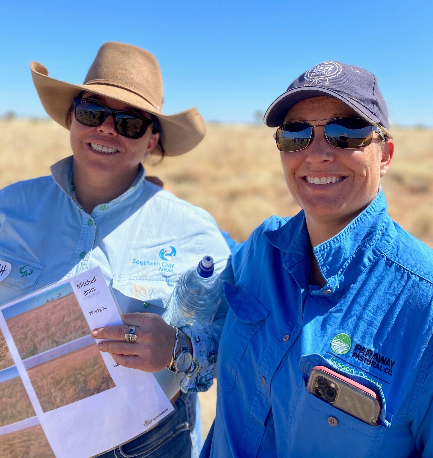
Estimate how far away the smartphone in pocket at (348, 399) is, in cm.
42.3
